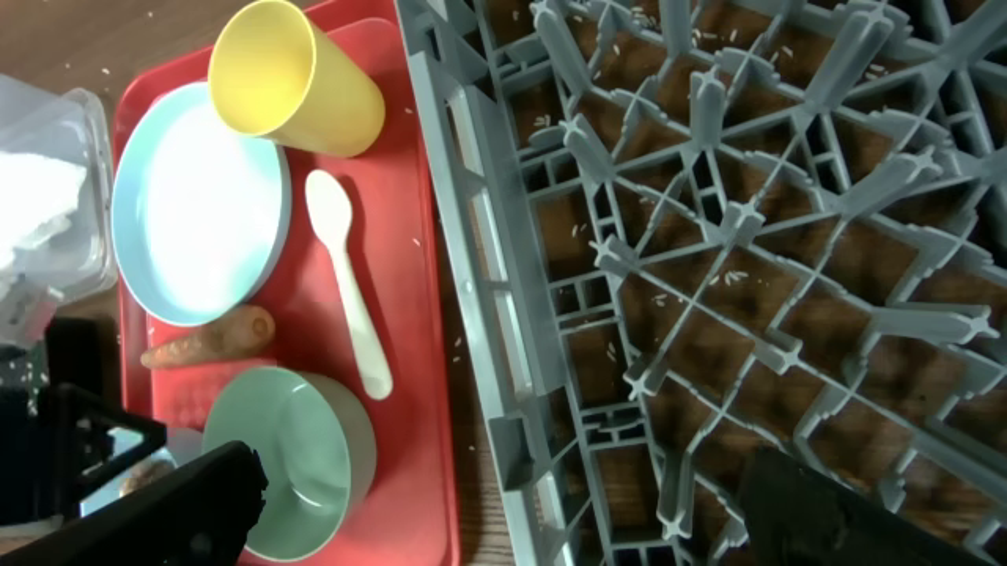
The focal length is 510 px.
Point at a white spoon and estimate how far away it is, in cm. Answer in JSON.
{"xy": [331, 206], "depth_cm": 34.6}
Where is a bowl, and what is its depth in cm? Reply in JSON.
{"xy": [291, 414], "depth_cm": 34.9}
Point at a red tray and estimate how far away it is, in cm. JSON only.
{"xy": [400, 532], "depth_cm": 32.5}
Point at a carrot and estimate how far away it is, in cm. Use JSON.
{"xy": [236, 337], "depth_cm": 34.3}
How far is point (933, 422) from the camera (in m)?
0.221
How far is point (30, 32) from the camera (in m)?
0.507
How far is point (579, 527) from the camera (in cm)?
26.7
